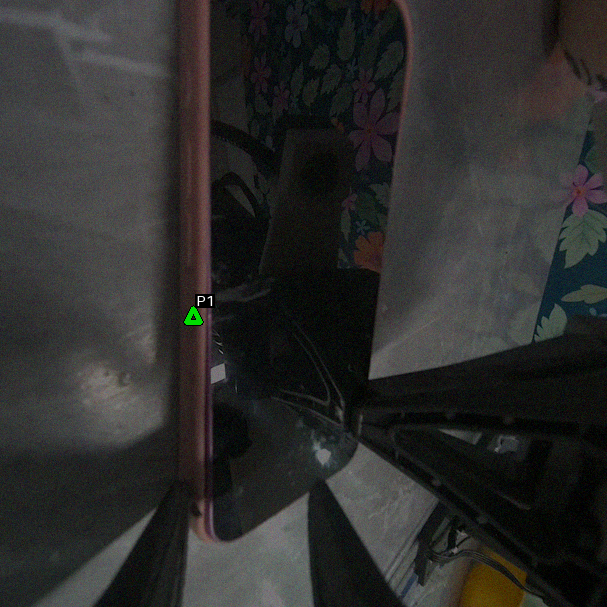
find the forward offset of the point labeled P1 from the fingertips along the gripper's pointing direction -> 1.3 centimetres
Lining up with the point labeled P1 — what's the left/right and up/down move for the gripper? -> 1.4 centimetres to the left, 4.8 centimetres up
